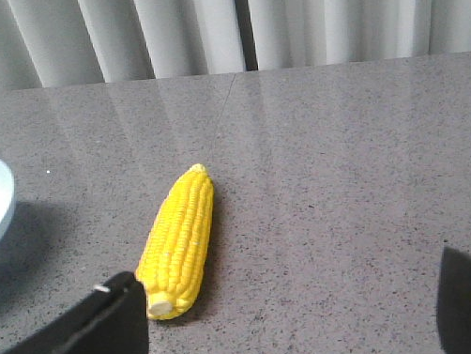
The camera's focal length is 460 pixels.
[request] With respect to the picture, does the cob head down or up to reach the plate at (6, 205)?
[a] up
[b] down
[reply] a
[request] Pick the cob as your reference: is the plate at (6, 205) to the left or to the right in the frame?
[a] left
[b] right
[reply] a
[request] Would a 440 mm forward shift leave the gripper's fingertips short of the cob?
[a] Yes
[b] No
[reply] b
